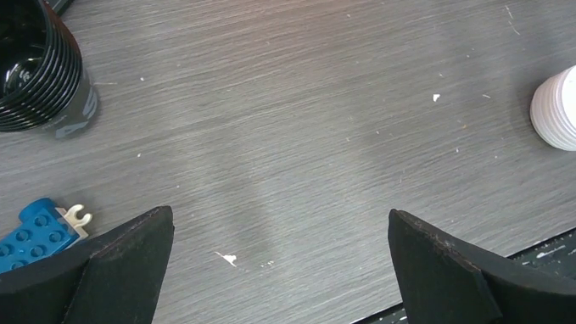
Q: How far forward of the tool tip is the black cup seen at (7, 76), along the tool axis?
[A] 27 cm [B] 16 cm
A: [B]
Q: Which side would I find the black cup seen at (7, 76) on relative to my fingers, left or right?
[A] left [B] right
A: [A]
